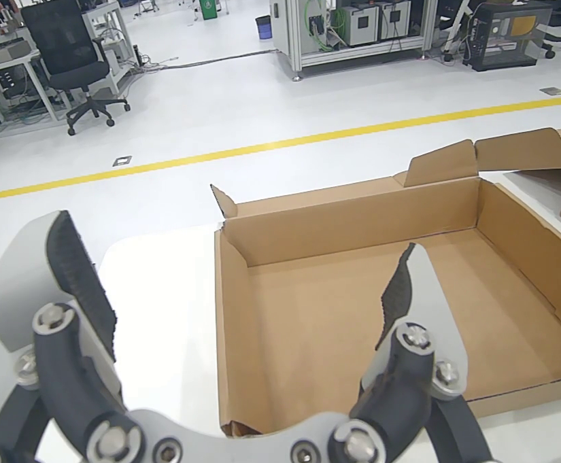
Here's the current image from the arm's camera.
- By what amount is point (260, 154) deeper than the open cardboard box seen at (356, 226)?
- Approximately 1663 mm.
- Say how far the open cardboard box seen at (356, 226) is from point (266, 46).
- Approximately 4033 mm.
- Of the two, point (133, 103) and point (195, 385), which is closest to the camera?
- Point (195, 385).
